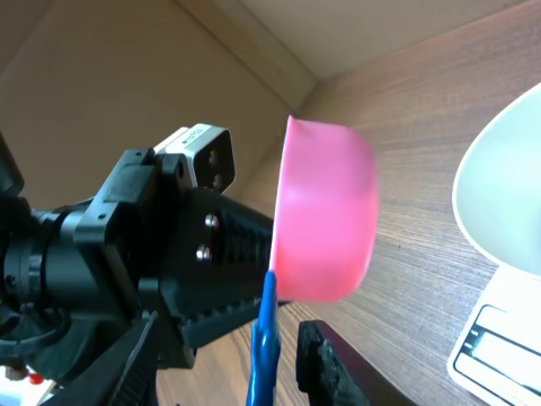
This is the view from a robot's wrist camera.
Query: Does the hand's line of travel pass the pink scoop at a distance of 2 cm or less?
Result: no
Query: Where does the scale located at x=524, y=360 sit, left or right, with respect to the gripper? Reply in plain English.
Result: right
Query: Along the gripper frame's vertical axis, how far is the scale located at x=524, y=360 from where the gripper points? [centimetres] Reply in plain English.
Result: You need 11.9 cm down.
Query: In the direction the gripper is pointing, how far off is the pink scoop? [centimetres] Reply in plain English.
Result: I'd say 3.7 cm.
